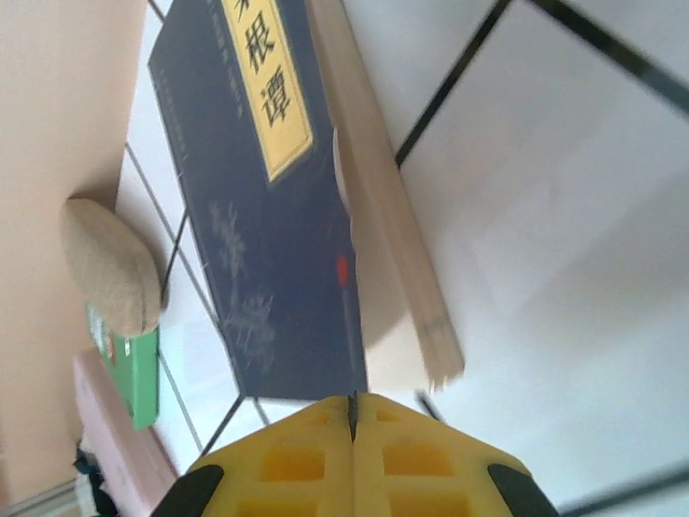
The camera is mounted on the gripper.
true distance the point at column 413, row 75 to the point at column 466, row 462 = 0.098 meters.
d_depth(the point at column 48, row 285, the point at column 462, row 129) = 0.290 meters.
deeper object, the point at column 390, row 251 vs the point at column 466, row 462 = The point at column 390, row 251.
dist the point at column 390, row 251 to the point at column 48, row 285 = 0.407 meters.
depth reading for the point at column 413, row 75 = 0.118 meters.
